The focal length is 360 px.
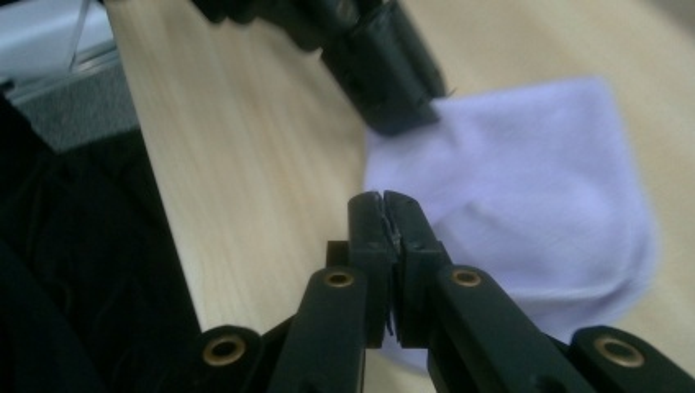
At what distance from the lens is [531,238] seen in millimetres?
97

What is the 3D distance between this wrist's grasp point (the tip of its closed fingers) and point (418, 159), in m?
0.029

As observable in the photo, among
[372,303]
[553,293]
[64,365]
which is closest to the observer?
[372,303]

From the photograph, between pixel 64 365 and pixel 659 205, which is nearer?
pixel 659 205

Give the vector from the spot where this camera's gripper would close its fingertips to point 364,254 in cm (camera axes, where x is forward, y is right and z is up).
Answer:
(-4.3, -0.5, -0.5)

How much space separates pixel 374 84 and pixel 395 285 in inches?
2.75

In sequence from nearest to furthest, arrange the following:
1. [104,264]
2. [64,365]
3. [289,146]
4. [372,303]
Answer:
[372,303] → [289,146] → [64,365] → [104,264]

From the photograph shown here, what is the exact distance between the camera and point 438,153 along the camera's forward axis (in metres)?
0.129

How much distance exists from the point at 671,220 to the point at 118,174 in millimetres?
305

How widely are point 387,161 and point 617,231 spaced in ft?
0.270

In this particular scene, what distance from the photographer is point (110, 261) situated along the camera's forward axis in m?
0.225

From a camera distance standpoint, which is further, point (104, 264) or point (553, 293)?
point (104, 264)

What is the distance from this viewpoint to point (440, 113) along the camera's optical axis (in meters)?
0.126

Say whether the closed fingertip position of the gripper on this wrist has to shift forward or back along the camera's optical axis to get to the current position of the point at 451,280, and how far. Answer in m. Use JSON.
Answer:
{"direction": "back", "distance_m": 0.049}

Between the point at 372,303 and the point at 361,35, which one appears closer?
the point at 372,303

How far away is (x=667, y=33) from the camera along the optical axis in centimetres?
15.8

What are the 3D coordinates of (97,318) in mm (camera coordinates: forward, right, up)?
(211, -149, -73)

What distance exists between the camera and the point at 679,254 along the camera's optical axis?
120 millimetres

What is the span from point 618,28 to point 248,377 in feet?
0.672

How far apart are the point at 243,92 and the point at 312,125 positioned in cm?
3.7

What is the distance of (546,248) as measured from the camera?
0.096 m

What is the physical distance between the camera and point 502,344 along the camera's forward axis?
0.160 feet

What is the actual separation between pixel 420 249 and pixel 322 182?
0.076 metres

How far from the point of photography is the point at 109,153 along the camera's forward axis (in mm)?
264

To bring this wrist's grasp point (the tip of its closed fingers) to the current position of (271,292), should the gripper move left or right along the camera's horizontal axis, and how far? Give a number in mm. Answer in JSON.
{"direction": "left", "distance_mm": 35}

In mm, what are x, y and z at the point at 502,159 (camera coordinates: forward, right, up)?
(113, 50, 12)

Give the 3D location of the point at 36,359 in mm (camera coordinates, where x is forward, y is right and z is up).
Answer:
(191, -167, -88)
